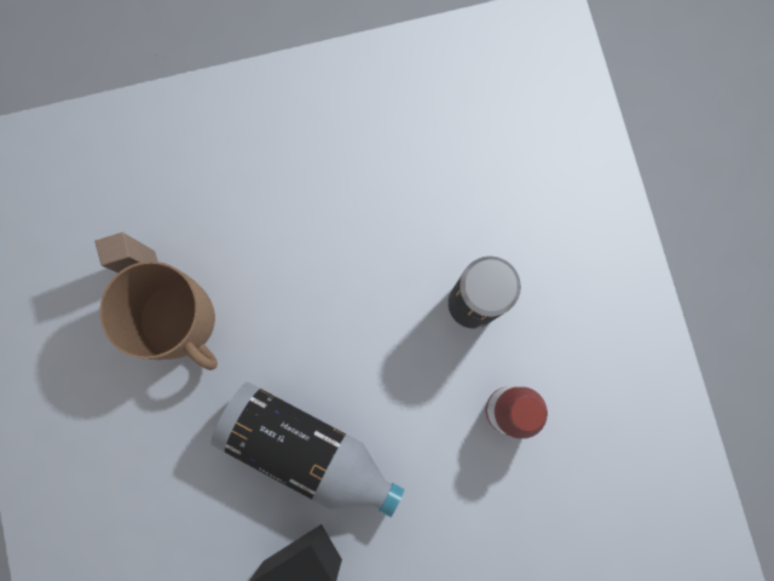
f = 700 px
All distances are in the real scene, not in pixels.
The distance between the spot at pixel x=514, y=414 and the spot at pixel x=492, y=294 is 111 mm.
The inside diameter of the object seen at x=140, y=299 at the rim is 86 mm.
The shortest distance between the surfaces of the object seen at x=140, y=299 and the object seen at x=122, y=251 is 7 mm.
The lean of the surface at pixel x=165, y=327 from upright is 90 deg.
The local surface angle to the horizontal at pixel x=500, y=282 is 0 deg.
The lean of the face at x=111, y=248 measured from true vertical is 90 deg.
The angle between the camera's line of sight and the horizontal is 82 deg.
